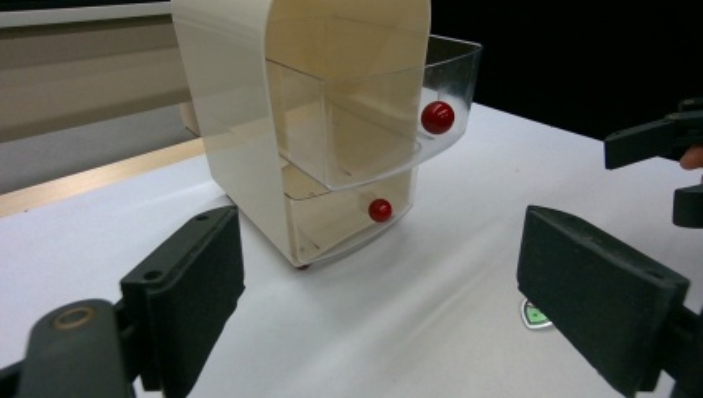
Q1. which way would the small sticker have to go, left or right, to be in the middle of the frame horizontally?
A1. Left

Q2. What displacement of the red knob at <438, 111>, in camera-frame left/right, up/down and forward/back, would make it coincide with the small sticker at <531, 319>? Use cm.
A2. 8 centimeters to the right; 13 centimeters down; 6 centimeters forward

